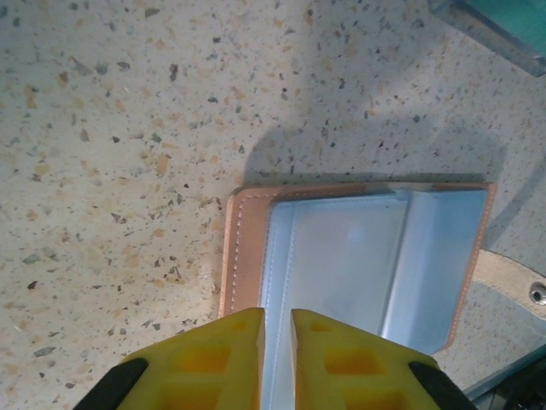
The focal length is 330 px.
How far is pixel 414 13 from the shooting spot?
0.412 ft

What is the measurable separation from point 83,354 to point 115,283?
0.023 m

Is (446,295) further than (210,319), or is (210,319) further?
(446,295)

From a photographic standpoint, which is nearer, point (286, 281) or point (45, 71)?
point (45, 71)

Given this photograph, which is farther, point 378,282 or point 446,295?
point 446,295

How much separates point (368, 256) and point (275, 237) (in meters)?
0.043

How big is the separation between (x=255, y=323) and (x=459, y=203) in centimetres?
12.5

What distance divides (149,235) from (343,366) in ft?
0.203

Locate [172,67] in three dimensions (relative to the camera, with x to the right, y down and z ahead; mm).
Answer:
(-26, -36, 87)

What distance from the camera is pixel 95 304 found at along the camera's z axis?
0.092 metres

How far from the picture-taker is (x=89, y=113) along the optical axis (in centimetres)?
8.0

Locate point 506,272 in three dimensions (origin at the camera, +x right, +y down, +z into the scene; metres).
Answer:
(0.134, 0.039, 0.189)

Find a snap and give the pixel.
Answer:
(538, 294)

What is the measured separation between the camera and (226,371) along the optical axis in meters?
0.061

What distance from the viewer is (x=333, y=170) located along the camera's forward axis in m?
0.125

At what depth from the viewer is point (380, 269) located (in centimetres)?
13.5

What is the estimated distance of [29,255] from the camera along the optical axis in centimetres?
8.1

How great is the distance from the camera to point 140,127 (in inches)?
3.41
